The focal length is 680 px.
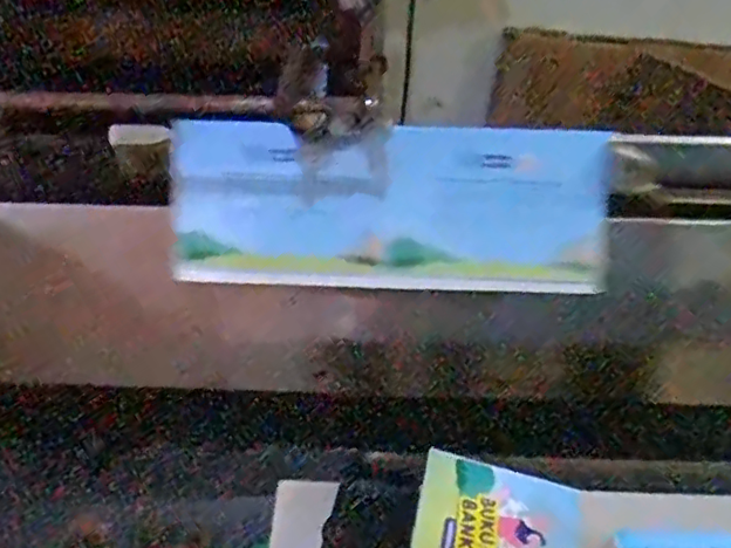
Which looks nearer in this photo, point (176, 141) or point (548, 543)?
point (548, 543)

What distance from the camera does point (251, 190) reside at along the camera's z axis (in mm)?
499

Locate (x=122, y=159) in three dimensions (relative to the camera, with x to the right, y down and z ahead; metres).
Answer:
(-0.181, -0.085, 0.510)

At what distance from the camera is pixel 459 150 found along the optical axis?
49.2 centimetres

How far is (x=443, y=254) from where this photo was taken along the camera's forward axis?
505 mm

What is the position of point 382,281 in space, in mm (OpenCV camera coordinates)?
(13, 6, 514)

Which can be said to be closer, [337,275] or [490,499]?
[490,499]

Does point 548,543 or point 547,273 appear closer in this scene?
point 548,543

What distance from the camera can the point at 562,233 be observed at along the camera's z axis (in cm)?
49.8

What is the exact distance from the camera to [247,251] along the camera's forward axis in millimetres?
510

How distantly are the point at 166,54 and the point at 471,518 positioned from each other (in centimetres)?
38.7

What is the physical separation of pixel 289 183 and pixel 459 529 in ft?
0.869

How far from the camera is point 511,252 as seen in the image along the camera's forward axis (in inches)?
19.82

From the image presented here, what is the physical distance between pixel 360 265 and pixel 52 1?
0.284 m

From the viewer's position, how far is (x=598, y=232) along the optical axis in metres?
0.498

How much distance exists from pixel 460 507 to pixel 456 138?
0.255m

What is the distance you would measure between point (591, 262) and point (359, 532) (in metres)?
0.250

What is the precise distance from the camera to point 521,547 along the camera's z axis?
1.448ft

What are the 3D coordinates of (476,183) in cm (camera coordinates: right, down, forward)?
(8.0, -6.6, 49.4)

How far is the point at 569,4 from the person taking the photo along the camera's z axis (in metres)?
0.794

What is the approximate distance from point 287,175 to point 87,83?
160 millimetres
